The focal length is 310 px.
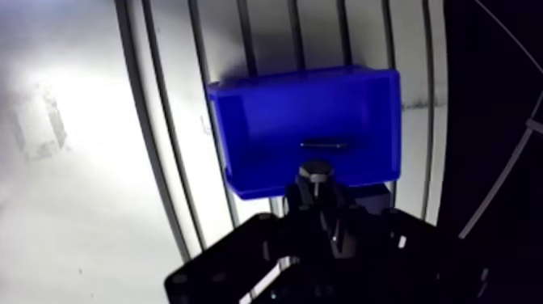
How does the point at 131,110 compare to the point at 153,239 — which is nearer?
the point at 131,110

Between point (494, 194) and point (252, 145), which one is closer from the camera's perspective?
point (252, 145)

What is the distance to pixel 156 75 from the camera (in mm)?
315

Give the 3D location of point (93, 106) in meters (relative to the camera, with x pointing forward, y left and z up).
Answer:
(0.313, 0.189, 0.055)

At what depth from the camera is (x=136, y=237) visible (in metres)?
0.38

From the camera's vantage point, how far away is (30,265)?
1.364 feet

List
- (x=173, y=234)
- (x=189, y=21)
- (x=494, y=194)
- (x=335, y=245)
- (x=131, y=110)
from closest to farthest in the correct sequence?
(x=335, y=245) < (x=189, y=21) < (x=131, y=110) < (x=173, y=234) < (x=494, y=194)

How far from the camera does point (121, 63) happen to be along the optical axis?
0.967 ft

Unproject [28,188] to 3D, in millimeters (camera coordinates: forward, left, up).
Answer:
(356, 335, -49)

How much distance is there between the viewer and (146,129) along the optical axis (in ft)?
1.08

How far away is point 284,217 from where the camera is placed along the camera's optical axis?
0.14 m

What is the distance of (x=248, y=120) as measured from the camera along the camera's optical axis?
1.081ft

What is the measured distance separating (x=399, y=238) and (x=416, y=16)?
272mm

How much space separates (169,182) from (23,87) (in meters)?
0.23

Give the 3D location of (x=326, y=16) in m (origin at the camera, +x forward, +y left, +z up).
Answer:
(0.289, -0.068, 0.141)

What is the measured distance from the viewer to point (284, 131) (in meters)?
0.33

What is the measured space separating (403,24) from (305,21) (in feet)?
0.36

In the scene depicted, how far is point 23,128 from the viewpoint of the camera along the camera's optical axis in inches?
12.67

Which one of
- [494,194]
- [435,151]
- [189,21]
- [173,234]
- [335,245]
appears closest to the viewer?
[335,245]

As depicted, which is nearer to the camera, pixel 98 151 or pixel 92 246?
pixel 98 151

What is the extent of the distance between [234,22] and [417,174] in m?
0.28

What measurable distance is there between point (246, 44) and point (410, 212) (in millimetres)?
290

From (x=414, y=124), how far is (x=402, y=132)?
1.7cm
